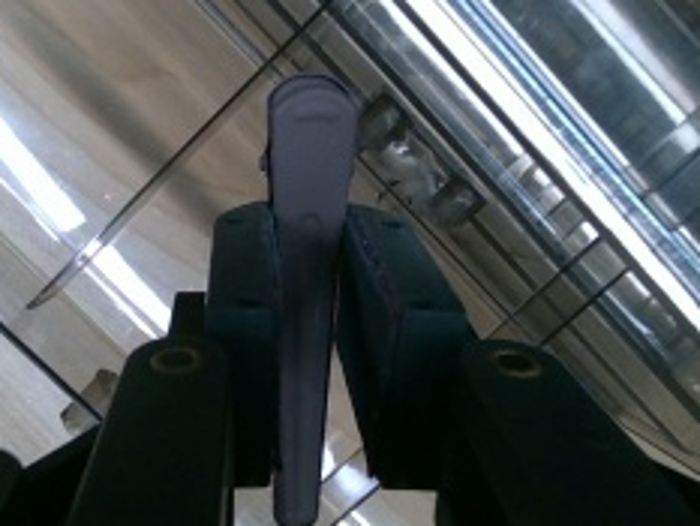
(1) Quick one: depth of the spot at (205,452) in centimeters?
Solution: Approximately 5.7 centimeters
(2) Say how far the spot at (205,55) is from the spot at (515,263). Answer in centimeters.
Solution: Approximately 11.8 centimeters
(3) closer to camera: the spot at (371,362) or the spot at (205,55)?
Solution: The spot at (371,362)
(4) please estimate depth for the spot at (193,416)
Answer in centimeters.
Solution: Approximately 6.2 centimeters
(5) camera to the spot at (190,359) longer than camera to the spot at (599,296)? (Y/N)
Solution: N
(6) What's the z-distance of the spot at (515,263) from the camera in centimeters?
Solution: Approximately 21.9 centimeters
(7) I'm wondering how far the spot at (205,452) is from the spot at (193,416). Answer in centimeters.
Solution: Approximately 0.5 centimeters
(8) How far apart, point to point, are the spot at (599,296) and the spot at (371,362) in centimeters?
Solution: Approximately 16.1 centimeters
